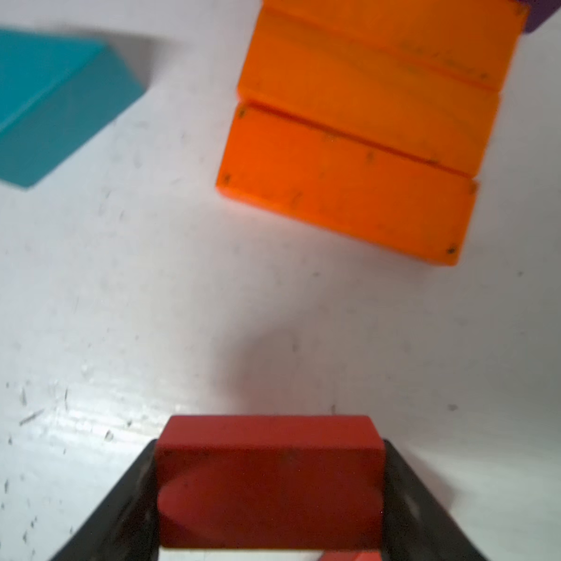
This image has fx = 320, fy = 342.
Operator: how long the orange bar at (296, 170) in real life
Roughly is fine.
Robot: I'd say 9 cm.
Operator: Please tell me whether the orange bar at (296, 170) or the red block at (262, 482) is farther from the camera.
Robot: That's the orange bar.
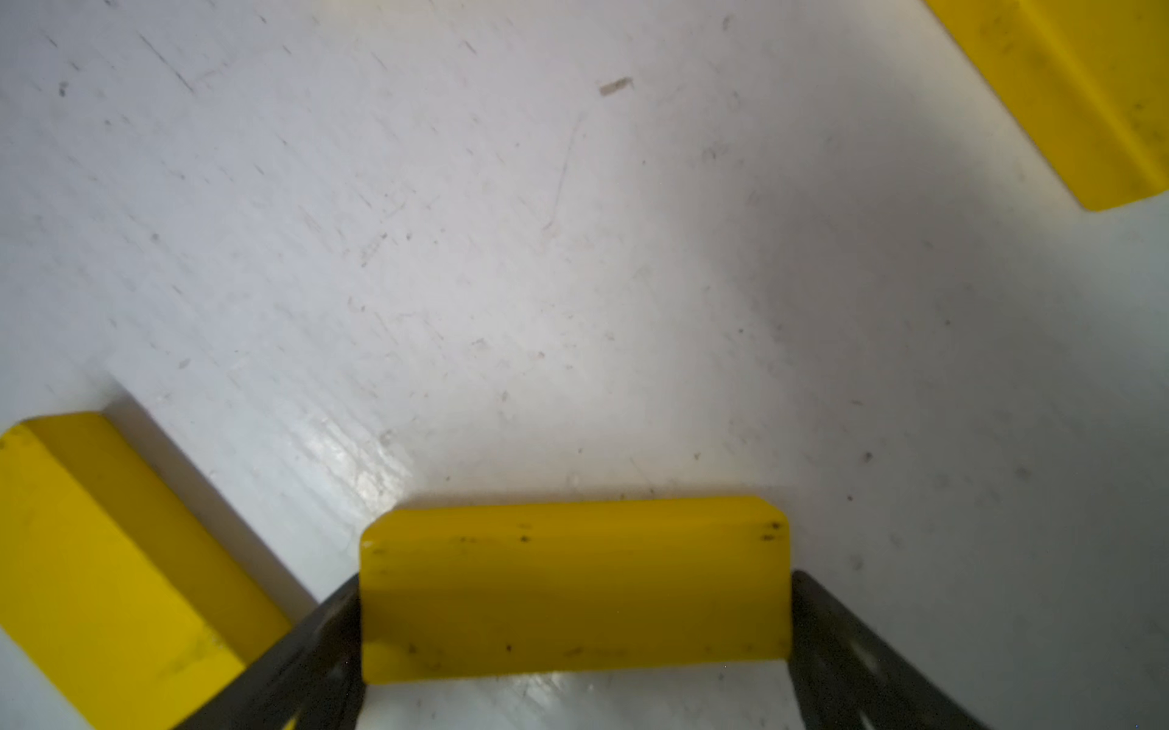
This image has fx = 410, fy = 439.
Operator: how long the yellow bar at (594, 584) in real life
Roughly is fine.
Robot: I'd say 9 cm.
